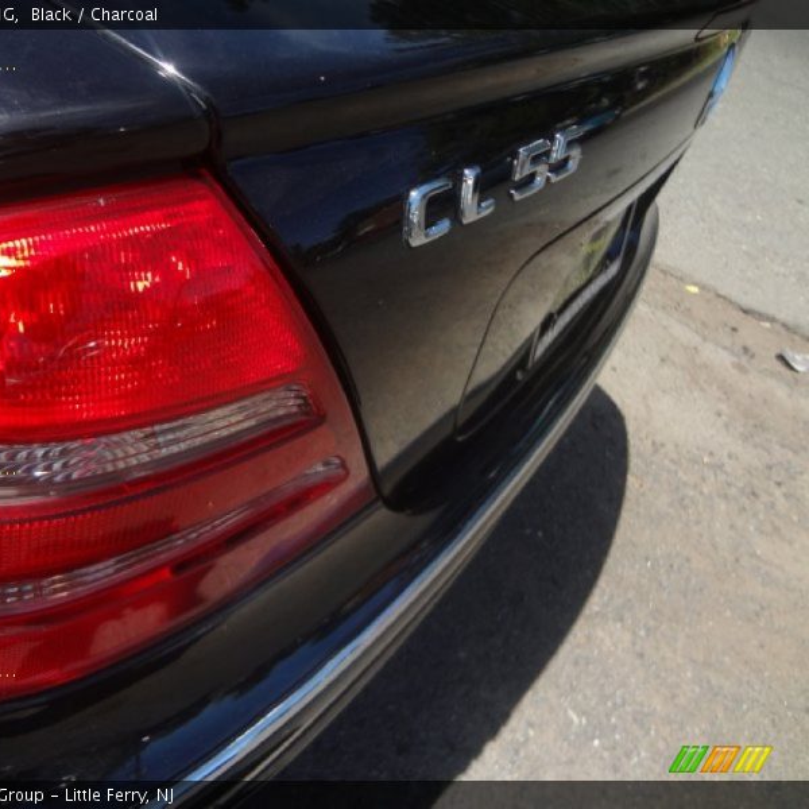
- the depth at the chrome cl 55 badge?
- 995 millimeters.
